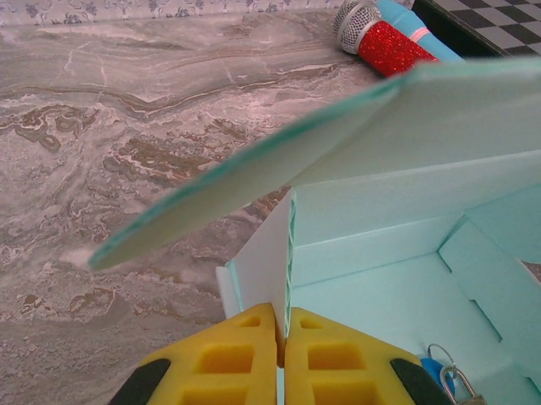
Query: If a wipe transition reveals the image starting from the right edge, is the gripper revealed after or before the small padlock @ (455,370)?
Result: after
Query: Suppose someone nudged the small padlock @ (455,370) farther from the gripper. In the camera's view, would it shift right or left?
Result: right
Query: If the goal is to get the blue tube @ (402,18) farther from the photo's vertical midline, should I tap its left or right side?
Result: left
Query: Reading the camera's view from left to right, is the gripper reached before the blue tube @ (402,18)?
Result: yes
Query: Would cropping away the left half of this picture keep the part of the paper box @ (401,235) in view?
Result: yes
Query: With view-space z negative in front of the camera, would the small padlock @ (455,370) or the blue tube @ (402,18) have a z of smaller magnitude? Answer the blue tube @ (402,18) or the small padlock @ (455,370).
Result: the small padlock
